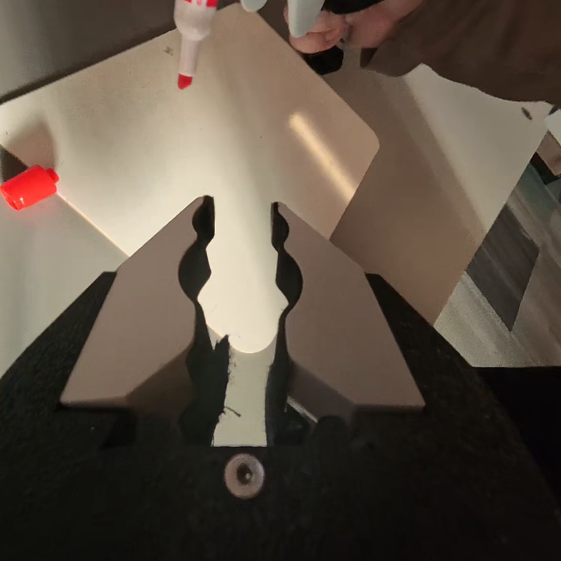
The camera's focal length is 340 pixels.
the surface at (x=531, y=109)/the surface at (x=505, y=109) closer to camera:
the surface at (x=505, y=109)
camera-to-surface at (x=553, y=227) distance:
2783mm
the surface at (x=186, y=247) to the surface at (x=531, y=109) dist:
1043mm
